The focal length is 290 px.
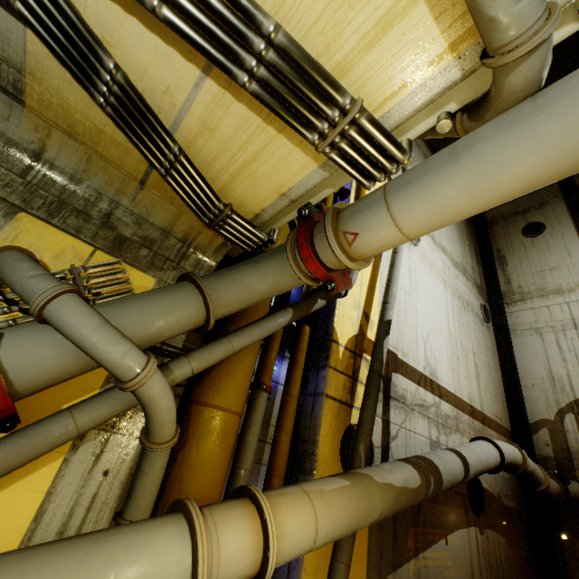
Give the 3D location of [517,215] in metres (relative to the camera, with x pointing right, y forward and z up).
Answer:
(10.79, 13.73, 3.50)

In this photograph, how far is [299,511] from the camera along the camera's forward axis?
238 centimetres

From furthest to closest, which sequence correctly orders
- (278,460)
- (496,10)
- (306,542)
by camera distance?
(278,460)
(306,542)
(496,10)

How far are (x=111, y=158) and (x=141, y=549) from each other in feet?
10.4

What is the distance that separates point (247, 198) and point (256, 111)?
34.9 inches

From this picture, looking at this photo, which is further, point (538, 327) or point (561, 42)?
point (561, 42)

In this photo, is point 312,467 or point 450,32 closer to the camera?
point 450,32

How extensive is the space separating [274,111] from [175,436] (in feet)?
9.01

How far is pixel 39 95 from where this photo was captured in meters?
2.43

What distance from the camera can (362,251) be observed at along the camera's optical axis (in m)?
2.42

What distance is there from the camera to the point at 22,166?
9.02 feet

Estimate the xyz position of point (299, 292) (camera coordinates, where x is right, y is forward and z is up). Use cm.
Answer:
(20, 551, -6)

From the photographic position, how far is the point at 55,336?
2.01 m

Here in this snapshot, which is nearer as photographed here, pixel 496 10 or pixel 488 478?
pixel 496 10

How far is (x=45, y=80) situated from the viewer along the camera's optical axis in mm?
2309

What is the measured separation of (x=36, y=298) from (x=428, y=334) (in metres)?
7.99

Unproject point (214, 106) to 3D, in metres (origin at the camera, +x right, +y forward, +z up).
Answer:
(-0.57, 2.22, 1.40)

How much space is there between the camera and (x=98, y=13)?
1855 mm

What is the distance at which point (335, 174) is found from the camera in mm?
2627

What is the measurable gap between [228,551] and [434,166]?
2.89 metres

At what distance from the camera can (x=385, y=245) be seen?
2.33 m

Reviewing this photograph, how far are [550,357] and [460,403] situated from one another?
5.29m

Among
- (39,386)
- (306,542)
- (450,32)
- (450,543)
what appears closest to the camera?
(450,32)
